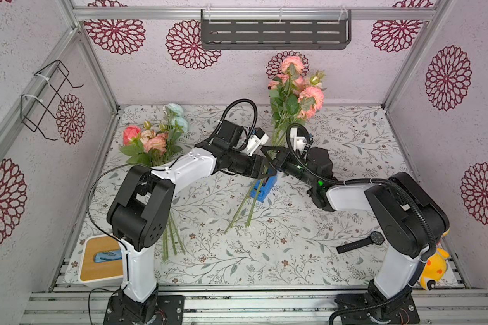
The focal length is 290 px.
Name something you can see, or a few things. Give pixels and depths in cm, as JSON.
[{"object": "mixed pastel flower bouquet", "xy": [157, 143], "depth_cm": 100.9}]
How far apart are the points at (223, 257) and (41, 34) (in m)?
0.829
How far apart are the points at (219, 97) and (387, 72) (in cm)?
69.7
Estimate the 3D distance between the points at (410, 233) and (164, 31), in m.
0.927
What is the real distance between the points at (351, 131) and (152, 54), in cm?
83.1
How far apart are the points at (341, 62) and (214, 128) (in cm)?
56.3
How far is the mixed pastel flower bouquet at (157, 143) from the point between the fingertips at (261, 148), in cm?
37.2
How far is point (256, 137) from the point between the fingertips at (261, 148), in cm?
7.4
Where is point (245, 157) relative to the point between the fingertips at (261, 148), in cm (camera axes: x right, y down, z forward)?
-5.1, 2.2, -8.7
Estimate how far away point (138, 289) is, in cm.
61.1
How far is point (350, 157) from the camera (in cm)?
107.3
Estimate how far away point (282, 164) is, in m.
0.826
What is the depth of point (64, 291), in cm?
81.0
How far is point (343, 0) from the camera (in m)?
0.936
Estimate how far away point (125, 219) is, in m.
0.516
